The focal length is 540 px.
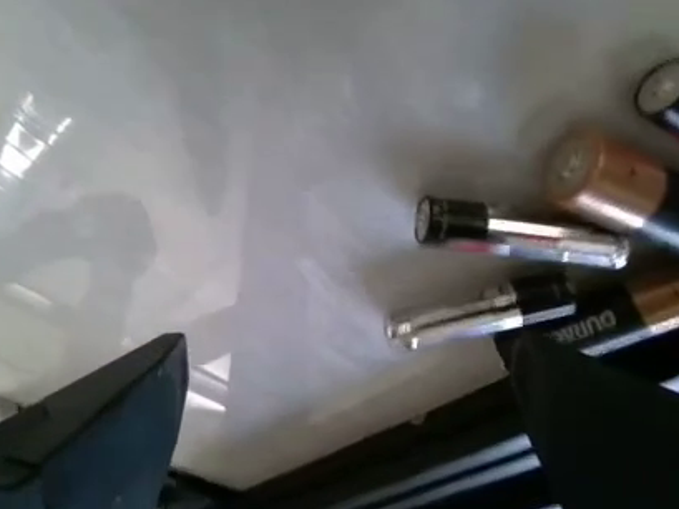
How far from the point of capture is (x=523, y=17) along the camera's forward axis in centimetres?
9.3

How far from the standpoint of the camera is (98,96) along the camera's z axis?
10.1cm

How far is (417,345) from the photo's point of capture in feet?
0.477

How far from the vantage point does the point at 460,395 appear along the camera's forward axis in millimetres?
176

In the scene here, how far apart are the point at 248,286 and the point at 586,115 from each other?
0.282 feet

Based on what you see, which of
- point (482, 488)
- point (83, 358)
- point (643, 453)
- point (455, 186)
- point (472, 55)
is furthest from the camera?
point (482, 488)

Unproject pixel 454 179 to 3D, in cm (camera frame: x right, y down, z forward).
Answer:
(2.4, -1.6, 11.6)

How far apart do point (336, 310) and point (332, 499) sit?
8.7 cm

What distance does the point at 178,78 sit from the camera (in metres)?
0.098

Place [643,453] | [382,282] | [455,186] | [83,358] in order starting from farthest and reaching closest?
[83,358] → [382,282] → [455,186] → [643,453]

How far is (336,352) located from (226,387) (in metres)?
0.041

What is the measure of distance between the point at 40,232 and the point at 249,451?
0.120m

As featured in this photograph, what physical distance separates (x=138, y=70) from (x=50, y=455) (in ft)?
0.228

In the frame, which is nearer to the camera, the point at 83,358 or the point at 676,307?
the point at 676,307

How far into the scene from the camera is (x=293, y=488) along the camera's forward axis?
0.204 m

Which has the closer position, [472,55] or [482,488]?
[472,55]

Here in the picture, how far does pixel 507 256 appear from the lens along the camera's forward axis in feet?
0.395

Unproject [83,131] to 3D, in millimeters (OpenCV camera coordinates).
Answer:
(-52, -25, 106)

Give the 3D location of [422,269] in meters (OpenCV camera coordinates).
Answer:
(0.020, 0.004, 0.135)

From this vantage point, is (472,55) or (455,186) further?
(455,186)

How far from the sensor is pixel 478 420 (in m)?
0.169

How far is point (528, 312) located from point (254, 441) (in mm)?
117

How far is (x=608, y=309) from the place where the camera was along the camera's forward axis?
130 mm
